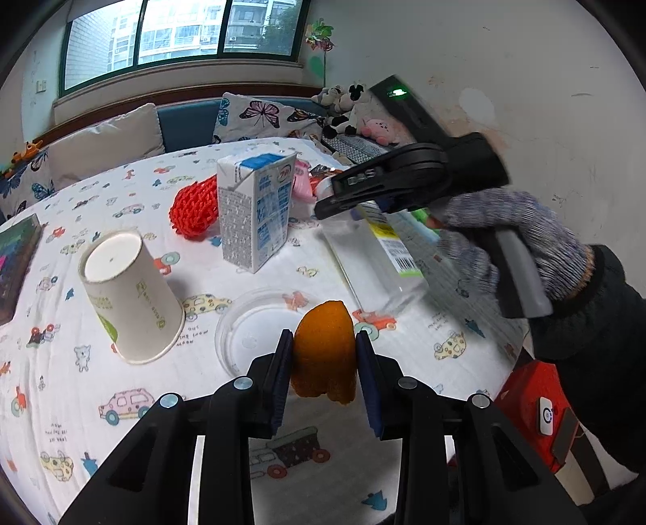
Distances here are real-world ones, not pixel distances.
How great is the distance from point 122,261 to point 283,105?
1.328 m

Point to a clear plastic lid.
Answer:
(250, 335)

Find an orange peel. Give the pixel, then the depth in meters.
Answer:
(325, 347), 0.110 meters

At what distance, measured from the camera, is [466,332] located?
0.229m

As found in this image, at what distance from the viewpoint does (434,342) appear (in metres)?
0.214

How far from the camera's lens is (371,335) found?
20.9 cm

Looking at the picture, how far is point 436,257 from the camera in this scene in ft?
1.031

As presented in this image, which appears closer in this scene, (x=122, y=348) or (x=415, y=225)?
(x=122, y=348)

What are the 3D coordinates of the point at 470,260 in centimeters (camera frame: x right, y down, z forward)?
(10.2, -1.0, 15.0)

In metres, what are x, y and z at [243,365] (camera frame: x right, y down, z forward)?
(-0.058, 0.067, 0.170)

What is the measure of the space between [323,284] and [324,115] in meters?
1.435

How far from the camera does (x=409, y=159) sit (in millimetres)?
139

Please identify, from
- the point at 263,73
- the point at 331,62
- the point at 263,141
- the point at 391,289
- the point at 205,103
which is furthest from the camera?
the point at 263,73

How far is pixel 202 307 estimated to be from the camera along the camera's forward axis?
0.198 m

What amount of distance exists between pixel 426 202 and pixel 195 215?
210 mm

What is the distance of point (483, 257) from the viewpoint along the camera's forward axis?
145 millimetres

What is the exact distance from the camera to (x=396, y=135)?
1.173 m

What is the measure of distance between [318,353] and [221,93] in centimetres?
162.4

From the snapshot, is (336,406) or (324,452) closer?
(324,452)

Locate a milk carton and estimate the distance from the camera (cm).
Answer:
[254,213], 19.0 cm

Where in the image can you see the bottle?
[379,263]

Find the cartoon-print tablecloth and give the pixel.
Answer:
(81, 404)

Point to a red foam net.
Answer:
(194, 210)
